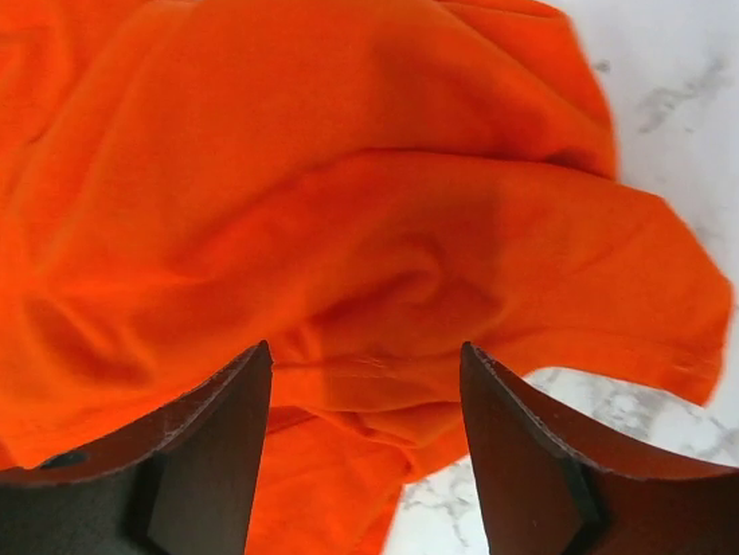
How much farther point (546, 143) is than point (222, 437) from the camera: 2.8 inches.
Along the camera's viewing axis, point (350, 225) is 6.9 inches out.
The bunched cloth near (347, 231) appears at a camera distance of 6.9 inches.
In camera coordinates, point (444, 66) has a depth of 6.3 inches.
